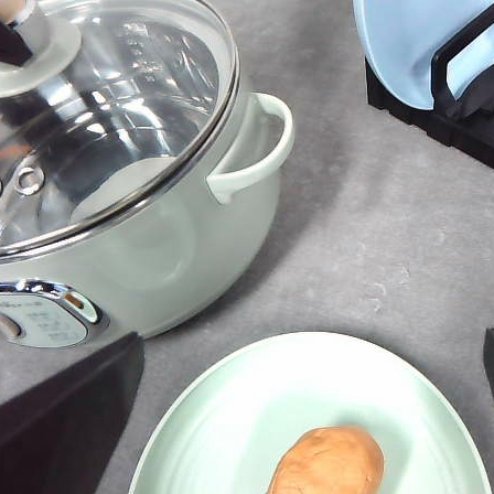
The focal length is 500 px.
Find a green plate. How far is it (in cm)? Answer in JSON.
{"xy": [224, 433], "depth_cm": 31.4}
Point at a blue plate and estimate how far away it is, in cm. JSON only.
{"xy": [410, 8], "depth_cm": 39.3}
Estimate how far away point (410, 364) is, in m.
0.33
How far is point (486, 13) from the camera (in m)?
0.40
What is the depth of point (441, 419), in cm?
29.1
